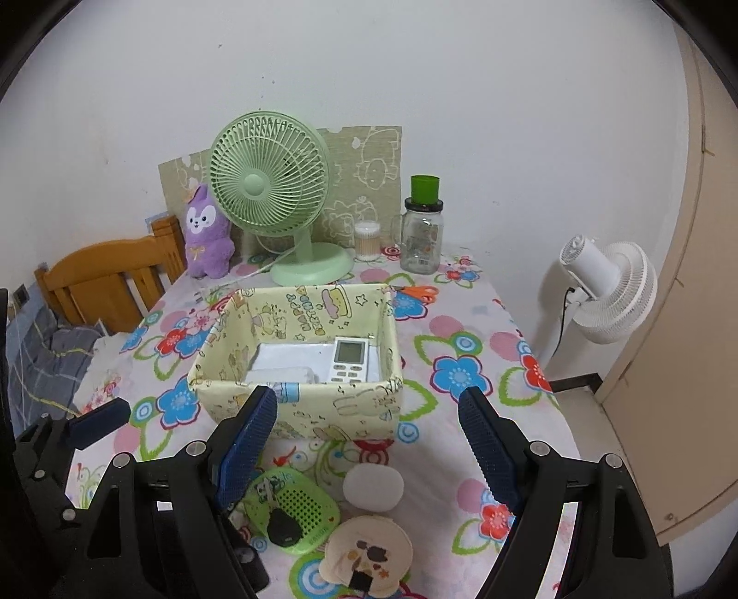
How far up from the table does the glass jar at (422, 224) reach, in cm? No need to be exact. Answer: 13 centimeters.
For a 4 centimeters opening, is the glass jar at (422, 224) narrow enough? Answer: No.
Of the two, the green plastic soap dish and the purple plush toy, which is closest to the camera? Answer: The green plastic soap dish.
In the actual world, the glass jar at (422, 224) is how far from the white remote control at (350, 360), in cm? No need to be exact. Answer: 29 centimeters.
